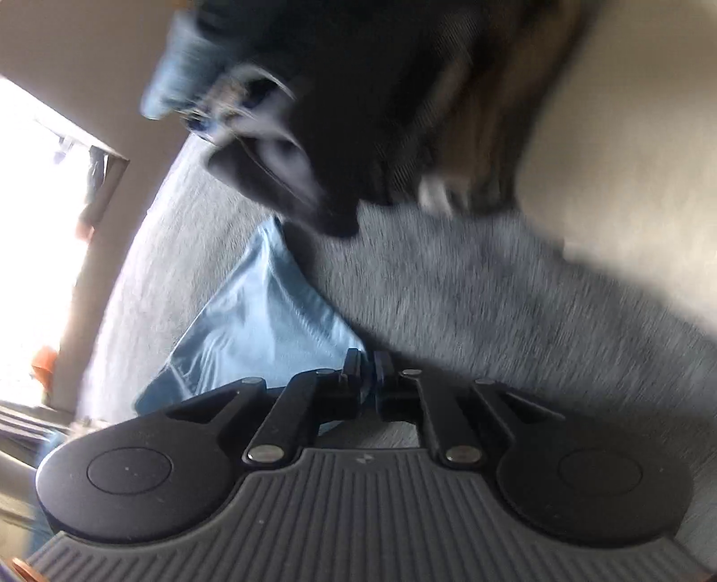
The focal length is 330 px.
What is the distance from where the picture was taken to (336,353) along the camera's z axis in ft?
0.537

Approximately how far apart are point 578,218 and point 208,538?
14.5 cm

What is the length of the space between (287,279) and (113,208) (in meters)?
1.545

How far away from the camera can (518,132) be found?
13.0cm

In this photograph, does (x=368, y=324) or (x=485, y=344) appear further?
(x=368, y=324)

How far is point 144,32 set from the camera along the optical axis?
96.4cm

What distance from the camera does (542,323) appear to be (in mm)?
110

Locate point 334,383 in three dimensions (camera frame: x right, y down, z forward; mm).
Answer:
(-9, 32, 102)

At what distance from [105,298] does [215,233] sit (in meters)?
1.448

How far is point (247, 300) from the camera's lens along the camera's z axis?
22.3cm

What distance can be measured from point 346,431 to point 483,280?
0.091 metres

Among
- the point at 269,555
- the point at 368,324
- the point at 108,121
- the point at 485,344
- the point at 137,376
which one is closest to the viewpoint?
the point at 269,555

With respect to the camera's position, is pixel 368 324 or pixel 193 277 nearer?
pixel 368 324

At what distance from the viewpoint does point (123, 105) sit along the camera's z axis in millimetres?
1077

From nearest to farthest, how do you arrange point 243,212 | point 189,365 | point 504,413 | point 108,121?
point 504,413
point 189,365
point 243,212
point 108,121

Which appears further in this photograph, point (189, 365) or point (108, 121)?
point (108, 121)

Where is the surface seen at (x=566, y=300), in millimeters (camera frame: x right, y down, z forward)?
(74, 7, 107)

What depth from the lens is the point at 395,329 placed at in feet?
0.492

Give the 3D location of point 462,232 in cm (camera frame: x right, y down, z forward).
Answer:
(4.4, -2.2, 14.5)

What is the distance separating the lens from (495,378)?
11.4 centimetres

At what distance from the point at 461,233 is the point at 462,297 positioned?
3.0 cm

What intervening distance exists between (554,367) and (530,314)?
0.022 metres

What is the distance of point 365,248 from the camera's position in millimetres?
179
